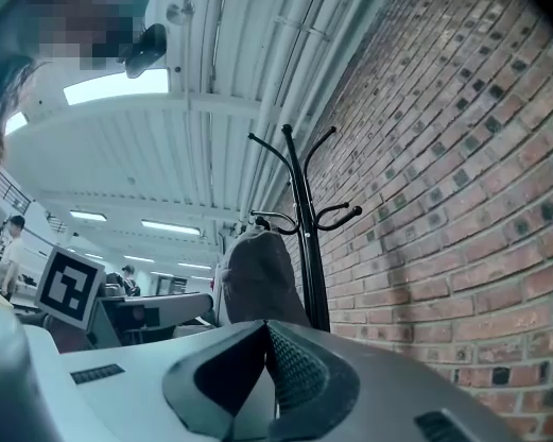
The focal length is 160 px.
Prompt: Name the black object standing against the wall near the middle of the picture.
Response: A coat rack

Prompt: Depth to the spot at column 410, row 188, please. Tell me briefly.
Response: It's about 44.8 centimetres away.

Prompt: Which is farther out, the point seen at column 259, row 279 or the spot at column 186, row 128? Tell me briefly.
Response: It's the spot at column 186, row 128.

Prompt: What's the distance between the point seen at column 259, row 279 and the spot at column 240, row 173? Tell me briefly.
Response: Somewhere around 219.0 centimetres.

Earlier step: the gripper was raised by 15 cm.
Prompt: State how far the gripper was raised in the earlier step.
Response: The gripper was raised by 15 cm.

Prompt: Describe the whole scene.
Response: The view looks up from a gripper in a large room with a white ceiling, exposed pipes and bright light panels. A brick wall fills the right side, with a black coat rack and a hanging grey item next to it. On the left are a black-and-white square marker and a few people, one of them close to the camera with a blurred face.

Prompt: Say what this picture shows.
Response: A gripper is seen up close in a large indoor room, with a coat rack holding a grey item beside a brick wall.

